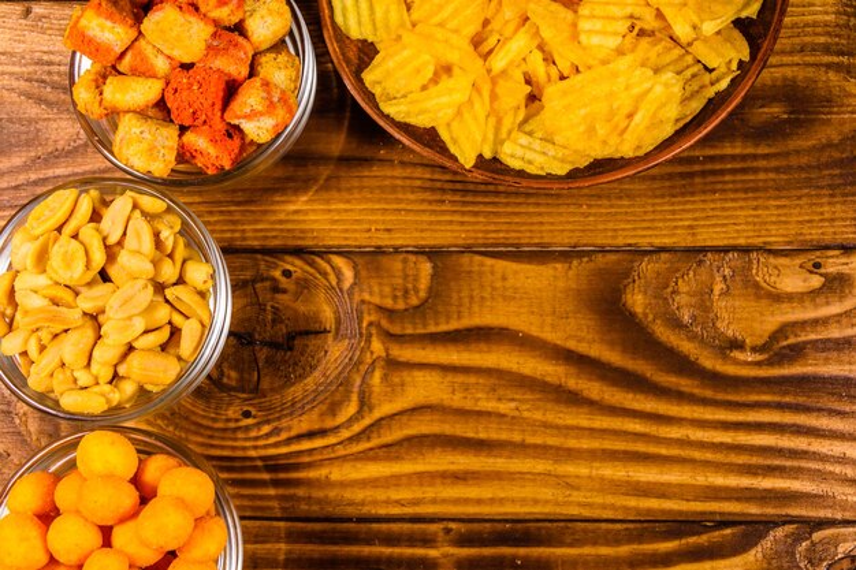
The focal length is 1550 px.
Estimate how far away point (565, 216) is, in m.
0.591
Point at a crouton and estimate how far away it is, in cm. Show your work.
Location: (261, 110)
Edges: (226, 108), (296, 110)
Apparent size = √((296 − 226)² + (110 − 108)²) = 70 px
Actual size ≈ 2.4 cm
Depth = focal length × actual size ÷ apparent size = 1550 × 2.4 ÷ 70 = 53.1 cm
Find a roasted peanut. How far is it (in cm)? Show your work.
Location: (151, 367)
Edges: (123, 362), (181, 371)
Apparent size = √((181 − 123)² + (371 − 362)²) = 59 px
Actual size ≈ 2.0 cm
Depth = focal length × actual size ÷ apparent size = 1550 × 2.0 ÷ 59 = 52.5 cm
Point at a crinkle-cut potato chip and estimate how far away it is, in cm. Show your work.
Location: (431, 101)
Edges: (391, 116), (472, 86)
Apparent size = √((472 − 391)² + (116 − 86)²) = 86 px
Actual size ≈ 3.0 cm
Depth = focal length × actual size ÷ apparent size = 1550 × 3.0 ÷ 86 = 54.1 cm
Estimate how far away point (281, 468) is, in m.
0.591
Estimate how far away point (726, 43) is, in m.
0.540
